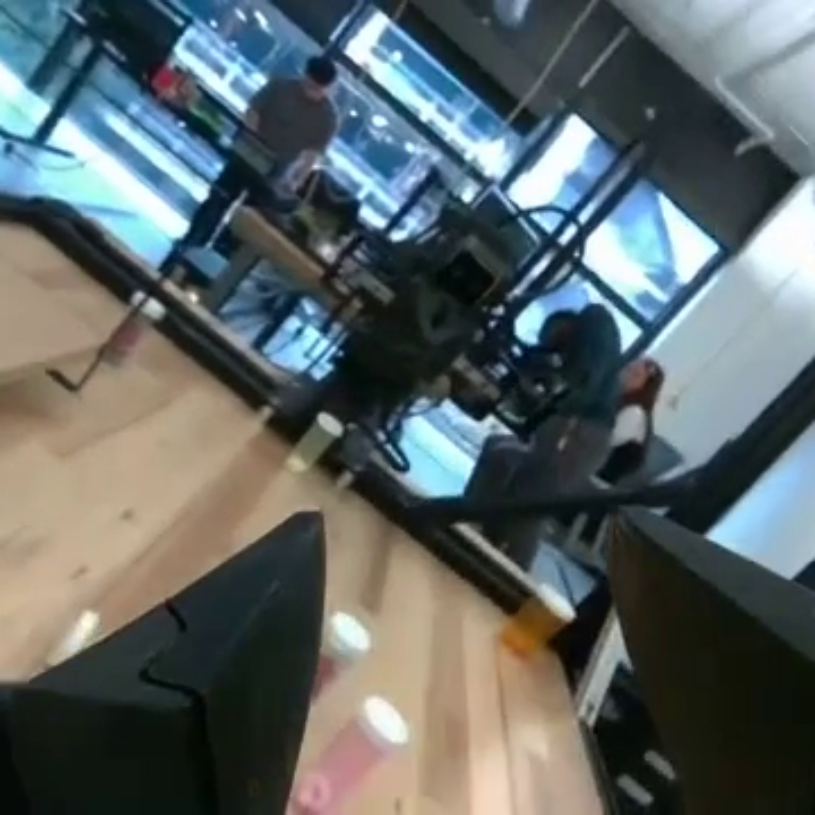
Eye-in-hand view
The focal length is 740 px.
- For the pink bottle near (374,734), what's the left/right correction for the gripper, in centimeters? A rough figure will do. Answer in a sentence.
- The side-to-side move that centers the gripper on the pink bottle near (374,734) is 2 cm to the left.
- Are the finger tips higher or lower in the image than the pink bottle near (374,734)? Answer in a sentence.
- In the image, the finger tips appear higher than the pink bottle near (374,734).
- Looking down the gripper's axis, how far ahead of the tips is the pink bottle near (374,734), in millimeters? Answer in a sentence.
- To be level with the pink bottle near (374,734), the gripper must still advance 171 mm.
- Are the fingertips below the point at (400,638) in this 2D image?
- No.
